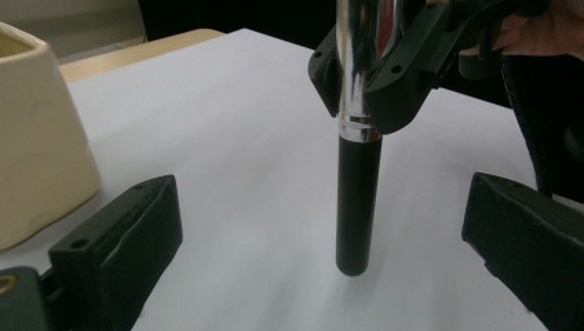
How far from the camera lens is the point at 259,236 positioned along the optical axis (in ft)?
0.700

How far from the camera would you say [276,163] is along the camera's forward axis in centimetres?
27.8

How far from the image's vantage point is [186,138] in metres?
0.289

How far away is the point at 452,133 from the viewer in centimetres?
36.4

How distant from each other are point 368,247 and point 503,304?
0.418 ft

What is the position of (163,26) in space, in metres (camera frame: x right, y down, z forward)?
(-0.557, -0.596, 1.277)

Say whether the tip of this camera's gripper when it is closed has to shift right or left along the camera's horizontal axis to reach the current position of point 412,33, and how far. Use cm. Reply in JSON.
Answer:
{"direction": "right", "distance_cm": 2.8}

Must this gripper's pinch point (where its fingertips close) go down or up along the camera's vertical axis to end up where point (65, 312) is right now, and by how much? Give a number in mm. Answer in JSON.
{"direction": "down", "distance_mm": 20}

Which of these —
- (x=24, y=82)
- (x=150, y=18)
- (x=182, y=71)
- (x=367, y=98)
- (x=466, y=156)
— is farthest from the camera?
(x=150, y=18)

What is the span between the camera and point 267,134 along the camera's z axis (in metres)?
0.313

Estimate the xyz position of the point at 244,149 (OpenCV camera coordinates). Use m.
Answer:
(-0.047, -0.015, 0.288)

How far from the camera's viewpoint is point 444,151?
329 millimetres

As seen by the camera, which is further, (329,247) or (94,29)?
(94,29)

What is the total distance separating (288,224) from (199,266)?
70 millimetres

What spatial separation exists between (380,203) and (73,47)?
5.350ft

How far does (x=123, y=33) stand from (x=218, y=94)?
1534mm

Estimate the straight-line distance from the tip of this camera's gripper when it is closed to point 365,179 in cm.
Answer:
1.9

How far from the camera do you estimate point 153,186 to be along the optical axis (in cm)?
8.2

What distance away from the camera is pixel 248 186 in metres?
0.250

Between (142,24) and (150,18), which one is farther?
(142,24)

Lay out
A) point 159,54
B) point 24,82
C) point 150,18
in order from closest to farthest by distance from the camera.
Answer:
point 24,82, point 159,54, point 150,18

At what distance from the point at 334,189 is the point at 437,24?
7.14 inches

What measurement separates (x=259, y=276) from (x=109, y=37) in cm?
172.5

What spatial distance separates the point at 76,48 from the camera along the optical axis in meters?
1.360

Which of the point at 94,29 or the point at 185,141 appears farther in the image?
the point at 94,29

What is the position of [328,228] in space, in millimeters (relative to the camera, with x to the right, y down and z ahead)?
(27, 48, 227)

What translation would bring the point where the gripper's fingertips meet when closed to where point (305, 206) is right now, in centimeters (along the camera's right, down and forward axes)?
(0.0, 2.5, 12.8)
